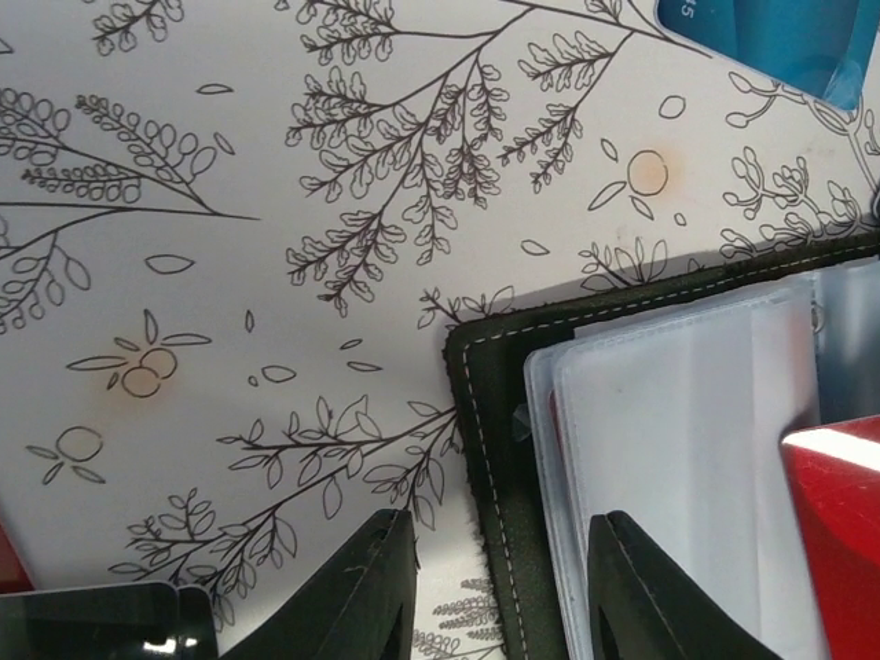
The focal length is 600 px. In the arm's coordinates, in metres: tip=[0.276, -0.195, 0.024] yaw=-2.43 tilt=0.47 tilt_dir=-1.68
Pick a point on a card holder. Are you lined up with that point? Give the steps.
Card holder: at (492, 344)
Going straight down, the gripper lands at: (475, 506)
Offset right in the image ≈ 0.004 m
Offset up in the image ≈ 0.029 m
Image right, in the arm's axes = (cos(yaw), sin(yaw)) = (cos(-2.43), sin(-2.43)) = (-0.757, -0.653)
Image up, in the arm's axes = (-sin(yaw), cos(yaw)) = (0.653, -0.757)
Move = offset right × image right + offset up × image up = 0.004 × (-0.757, -0.653) + 0.029 × (0.653, -0.757) = (0.016, -0.025) m
Goal = tip + move = (0.276, -0.195) + (0.016, -0.025) = (0.292, -0.220) m
Distance to move = √(0.016² + (-0.025)²) = 0.030 m
Lined up (within 0.02 m)? 0.030 ≥ 0.02, so no
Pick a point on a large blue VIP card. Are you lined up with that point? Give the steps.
Large blue VIP card: at (805, 40)
Going straight down, the gripper lands at: (475, 506)
Offset right in the image ≈ 0.074 m
Offset up in the image ≈ 0.089 m
Image right, in the arm's axes = (cos(yaw), sin(yaw)) = (cos(-2.43), sin(-2.43)) = (-0.757, -0.653)
Image up, in the arm's axes = (-sin(yaw), cos(yaw)) = (0.653, -0.757)
Move = offset right × image right + offset up × image up = 0.074 × (-0.757, -0.653) + 0.089 × (0.653, -0.757) = (0.002, -0.116) m
Goal = tip + move = (0.276, -0.195) + (0.002, -0.116) = (0.278, -0.311) m
Distance to move = √(0.002² + (-0.116)²) = 0.116 m
Lined up (within 0.02 m)? 0.116 ≥ 0.02, so no
